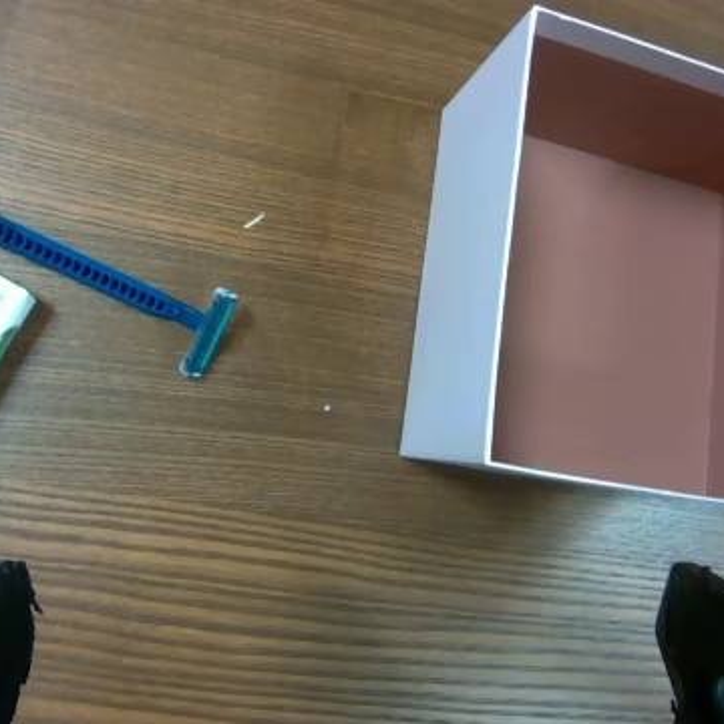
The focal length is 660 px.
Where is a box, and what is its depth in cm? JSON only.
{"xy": [644, 328], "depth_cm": 37.1}
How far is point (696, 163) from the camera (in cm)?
36.5
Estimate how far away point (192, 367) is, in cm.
30.2
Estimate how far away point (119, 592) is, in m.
0.287
